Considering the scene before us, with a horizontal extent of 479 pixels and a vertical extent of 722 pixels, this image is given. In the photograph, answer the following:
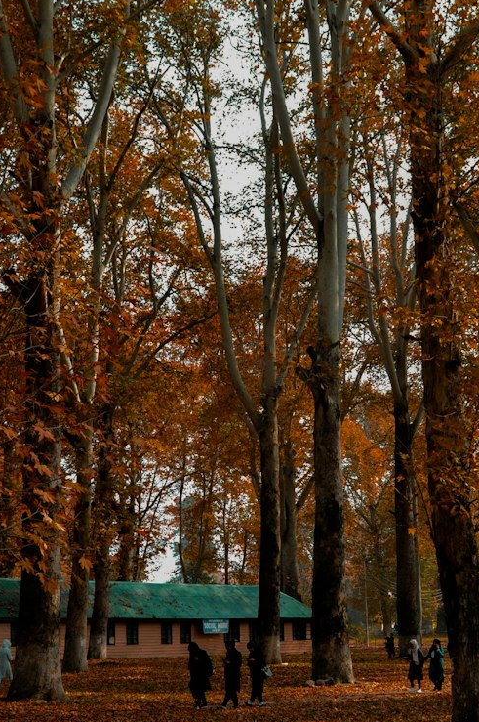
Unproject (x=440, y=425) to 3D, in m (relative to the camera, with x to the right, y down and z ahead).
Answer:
(2.88, 0.94, 14.17)

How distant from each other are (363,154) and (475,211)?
383 inches

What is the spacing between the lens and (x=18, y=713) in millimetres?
16295

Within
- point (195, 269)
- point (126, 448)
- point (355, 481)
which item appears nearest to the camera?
point (126, 448)

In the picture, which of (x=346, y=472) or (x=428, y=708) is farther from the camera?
(x=346, y=472)

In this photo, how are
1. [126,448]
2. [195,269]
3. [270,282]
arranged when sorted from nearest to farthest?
[126,448]
[270,282]
[195,269]

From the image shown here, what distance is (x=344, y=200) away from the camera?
2394 cm

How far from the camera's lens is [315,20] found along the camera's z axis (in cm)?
2369

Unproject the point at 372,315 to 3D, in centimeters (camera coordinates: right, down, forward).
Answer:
(417, -142, 3128)

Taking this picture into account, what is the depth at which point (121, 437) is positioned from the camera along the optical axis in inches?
850

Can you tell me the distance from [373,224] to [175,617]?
2021 centimetres

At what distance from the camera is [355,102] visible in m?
15.7

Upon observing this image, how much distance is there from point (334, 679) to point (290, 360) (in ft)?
35.2

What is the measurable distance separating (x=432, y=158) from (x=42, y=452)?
7829 millimetres

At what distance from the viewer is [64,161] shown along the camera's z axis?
825 inches

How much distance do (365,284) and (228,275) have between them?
5.36 metres

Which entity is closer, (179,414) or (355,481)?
(179,414)

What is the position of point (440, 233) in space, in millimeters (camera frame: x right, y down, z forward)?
(2936, -1856, 14648)

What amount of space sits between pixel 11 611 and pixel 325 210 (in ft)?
76.7

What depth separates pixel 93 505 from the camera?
86.3ft

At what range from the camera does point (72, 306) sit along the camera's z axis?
12.8 metres

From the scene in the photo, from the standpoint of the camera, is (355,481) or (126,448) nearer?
(126,448)

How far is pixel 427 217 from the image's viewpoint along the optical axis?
1483cm
